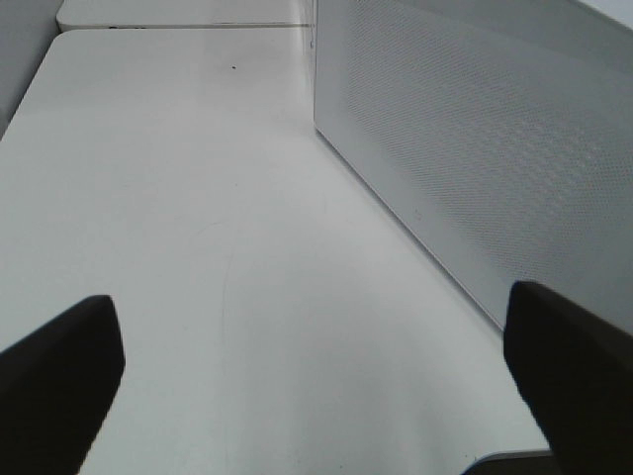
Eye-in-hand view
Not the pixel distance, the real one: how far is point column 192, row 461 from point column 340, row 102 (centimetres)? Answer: 33.0 cm
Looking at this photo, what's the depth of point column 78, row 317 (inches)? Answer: 4.2 in
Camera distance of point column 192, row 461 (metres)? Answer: 0.322 m
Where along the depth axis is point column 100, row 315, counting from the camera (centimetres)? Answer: 11.3 cm
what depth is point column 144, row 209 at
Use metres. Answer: 0.469 m
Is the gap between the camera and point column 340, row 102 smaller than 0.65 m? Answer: Yes
